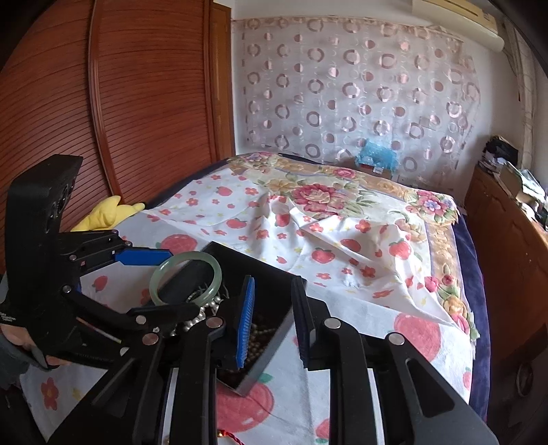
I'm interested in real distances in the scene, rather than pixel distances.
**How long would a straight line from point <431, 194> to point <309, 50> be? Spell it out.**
One hundred fifty-five centimetres

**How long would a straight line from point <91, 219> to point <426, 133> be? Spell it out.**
Two hundred nineteen centimetres

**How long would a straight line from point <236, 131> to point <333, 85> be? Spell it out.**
One hundred seventeen centimetres

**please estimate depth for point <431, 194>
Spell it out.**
Ninety-six centimetres

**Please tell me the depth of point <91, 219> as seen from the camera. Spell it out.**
Forty-eight centimetres

